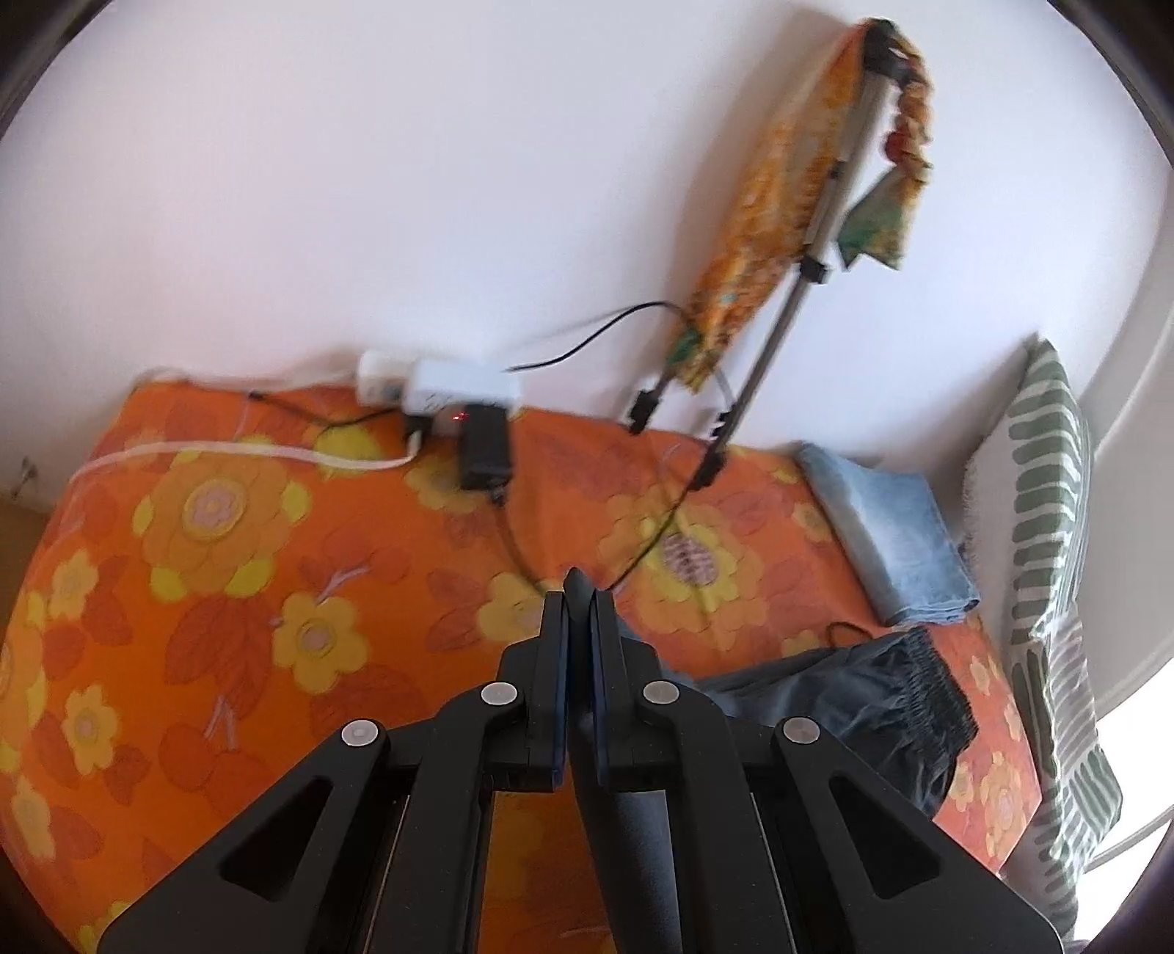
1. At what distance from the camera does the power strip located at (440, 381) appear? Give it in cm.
Roughly 33.2 cm from the viewpoint.
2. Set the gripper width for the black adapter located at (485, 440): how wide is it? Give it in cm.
That'd be about 4.0 cm.
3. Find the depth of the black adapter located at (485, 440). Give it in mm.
337 mm, roughly.
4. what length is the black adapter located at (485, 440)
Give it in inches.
It's about 2.7 in long.
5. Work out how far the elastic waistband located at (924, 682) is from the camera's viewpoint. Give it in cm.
Maybe 28.6 cm.
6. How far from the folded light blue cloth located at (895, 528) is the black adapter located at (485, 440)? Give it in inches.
I'd say 20.3 in.
